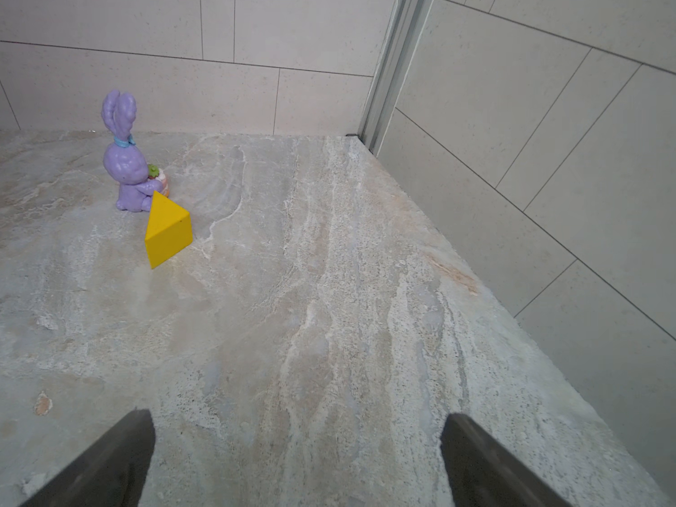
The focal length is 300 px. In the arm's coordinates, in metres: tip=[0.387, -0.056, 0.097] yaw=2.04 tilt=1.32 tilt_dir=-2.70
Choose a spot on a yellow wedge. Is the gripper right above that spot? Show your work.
Yellow wedge: at (166, 232)
Spot straight below the gripper: (277, 495)
Offset right in the picture ≈ -0.096 m
Offset up in the picture ≈ 0.140 m
Picture right, in the arm's axes = (cos(yaw), sin(yaw)) = (cos(2.04), sin(2.04)) = (-0.452, 0.892)
Picture up, in the arm's axes = (-sin(yaw), cos(yaw)) = (-0.892, -0.452)
Move = offset right * picture right + offset up * picture up = -0.096 * (-0.452, 0.892) + 0.140 * (-0.892, -0.452) = (-0.081, -0.149) m
Goal = tip + move = (0.387, -0.056) + (-0.081, -0.149) = (0.306, -0.205) m
Length of the move = sqrt((-0.081)^2 + (-0.149)^2) = 0.170 m
Lined up (within 0.02 m)? 0.170 >= 0.02, so no
